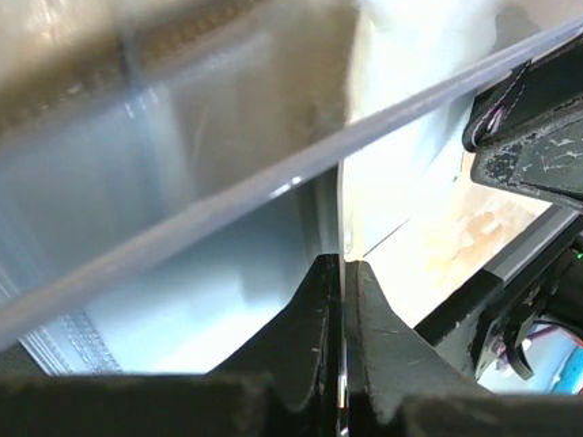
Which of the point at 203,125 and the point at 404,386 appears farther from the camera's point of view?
the point at 203,125

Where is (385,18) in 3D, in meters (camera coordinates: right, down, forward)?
(0.021, -0.046, 0.131)

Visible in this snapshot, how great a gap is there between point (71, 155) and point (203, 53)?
0.029 metres

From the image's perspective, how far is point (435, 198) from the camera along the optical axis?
22.7 centimetres

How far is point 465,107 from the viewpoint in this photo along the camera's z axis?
0.661 ft

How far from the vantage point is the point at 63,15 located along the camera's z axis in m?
0.089

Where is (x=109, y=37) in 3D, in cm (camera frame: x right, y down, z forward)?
(-2.9, -2.9, 9.5)

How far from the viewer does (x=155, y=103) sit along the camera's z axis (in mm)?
108

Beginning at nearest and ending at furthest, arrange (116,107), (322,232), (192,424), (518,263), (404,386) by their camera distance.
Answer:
1. (192,424)
2. (404,386)
3. (116,107)
4. (322,232)
5. (518,263)

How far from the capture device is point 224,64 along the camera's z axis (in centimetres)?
11.3

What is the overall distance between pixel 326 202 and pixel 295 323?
0.071 metres

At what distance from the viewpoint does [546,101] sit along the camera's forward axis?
0.593 feet

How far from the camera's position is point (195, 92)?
0.367 ft

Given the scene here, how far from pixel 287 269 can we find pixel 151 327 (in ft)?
0.148

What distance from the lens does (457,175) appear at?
8.97 inches

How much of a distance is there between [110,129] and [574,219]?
383 millimetres

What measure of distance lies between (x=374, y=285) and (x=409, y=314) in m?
0.164

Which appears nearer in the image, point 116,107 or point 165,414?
point 165,414

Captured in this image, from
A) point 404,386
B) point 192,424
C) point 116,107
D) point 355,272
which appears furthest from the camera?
point 355,272

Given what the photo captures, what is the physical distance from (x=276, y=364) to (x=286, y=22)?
69mm

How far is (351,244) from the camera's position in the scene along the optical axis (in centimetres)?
20.0

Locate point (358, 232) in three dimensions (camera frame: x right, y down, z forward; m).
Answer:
(0.023, 0.005, 0.199)
